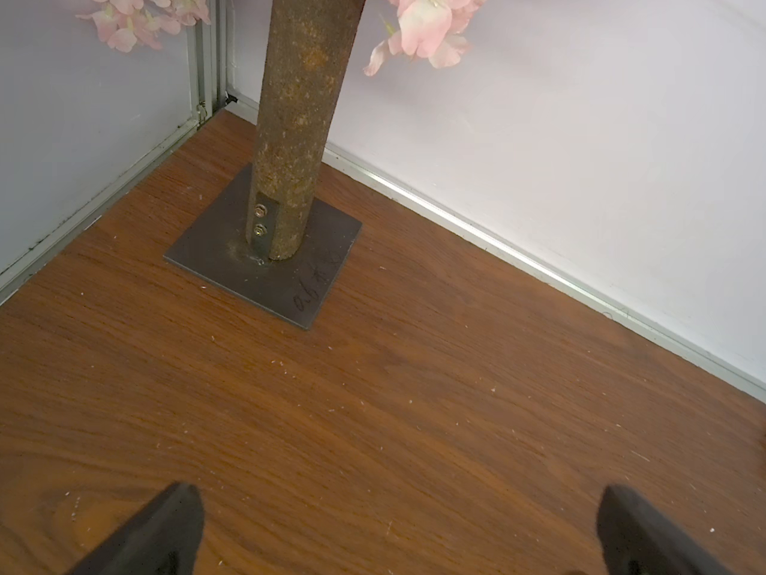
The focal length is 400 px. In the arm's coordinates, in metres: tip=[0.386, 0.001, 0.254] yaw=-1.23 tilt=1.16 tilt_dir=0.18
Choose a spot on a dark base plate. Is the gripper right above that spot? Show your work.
Dark base plate: at (270, 267)
Spot straight below the gripper: (282, 560)
Offset right in the picture ≈ -0.048 m
Offset up in the picture ≈ 0.217 m
Picture right, in the arm's axes = (cos(yaw), sin(yaw)) = (cos(-1.23), sin(-1.23)) = (0.334, -0.942)
Picture up, in the arm's axes = (-sin(yaw), cos(yaw)) = (0.942, 0.334)
Move = offset right × picture right + offset up × picture up = -0.048 × (0.334, -0.942) + 0.217 × (0.942, 0.334) = (0.188, 0.118) m
Goal = tip + move = (0.386, 0.001) + (0.188, 0.118) = (0.574, 0.119) m
Distance to move = √(0.188² + 0.118²) = 0.222 m
Lined up (within 0.02 m)? 0.222 ≥ 0.02, so no
